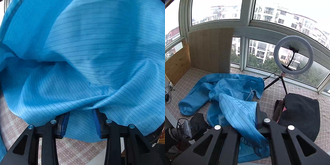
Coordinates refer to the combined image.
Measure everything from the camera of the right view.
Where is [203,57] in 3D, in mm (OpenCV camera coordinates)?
(-424, -237, 625)

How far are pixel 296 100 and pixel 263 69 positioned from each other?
47.0 centimetres

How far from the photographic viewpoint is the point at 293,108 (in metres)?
0.306

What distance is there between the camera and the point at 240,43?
548 mm

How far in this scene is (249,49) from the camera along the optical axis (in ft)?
2.062

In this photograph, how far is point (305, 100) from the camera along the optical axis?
327mm

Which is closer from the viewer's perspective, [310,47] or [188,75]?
[310,47]

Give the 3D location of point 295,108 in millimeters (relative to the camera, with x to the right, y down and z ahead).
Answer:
(228, 124, 307)

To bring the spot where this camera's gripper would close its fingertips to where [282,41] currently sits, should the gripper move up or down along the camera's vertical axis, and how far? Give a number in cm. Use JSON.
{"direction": "up", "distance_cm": 26.9}

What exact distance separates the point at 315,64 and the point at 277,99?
478 millimetres

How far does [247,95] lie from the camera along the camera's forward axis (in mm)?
512

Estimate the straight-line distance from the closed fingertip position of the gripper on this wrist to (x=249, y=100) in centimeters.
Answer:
40.0

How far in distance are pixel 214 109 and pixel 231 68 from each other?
47.1cm

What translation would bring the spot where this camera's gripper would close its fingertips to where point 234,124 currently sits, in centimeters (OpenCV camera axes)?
(-2.9, 0.5, -5.3)

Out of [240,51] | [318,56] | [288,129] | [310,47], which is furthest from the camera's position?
[240,51]

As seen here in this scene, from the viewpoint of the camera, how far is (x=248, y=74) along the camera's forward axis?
0.711m

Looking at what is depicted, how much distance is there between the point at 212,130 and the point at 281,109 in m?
0.426

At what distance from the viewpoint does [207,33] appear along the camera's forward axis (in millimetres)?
485

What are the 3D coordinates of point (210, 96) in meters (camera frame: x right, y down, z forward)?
(-0.244, 0.089, 0.463)

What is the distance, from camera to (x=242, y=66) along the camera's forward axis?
711 mm

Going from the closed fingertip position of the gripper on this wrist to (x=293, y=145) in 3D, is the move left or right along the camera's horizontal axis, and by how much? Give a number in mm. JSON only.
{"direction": "right", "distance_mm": 25}

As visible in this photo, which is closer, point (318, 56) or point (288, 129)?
point (288, 129)

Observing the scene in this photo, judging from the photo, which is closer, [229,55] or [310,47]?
[310,47]

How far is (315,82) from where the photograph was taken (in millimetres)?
606

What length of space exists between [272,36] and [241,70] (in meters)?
0.413

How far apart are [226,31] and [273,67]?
1.663ft

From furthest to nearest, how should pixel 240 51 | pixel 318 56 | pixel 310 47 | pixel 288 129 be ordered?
pixel 240 51, pixel 318 56, pixel 310 47, pixel 288 129
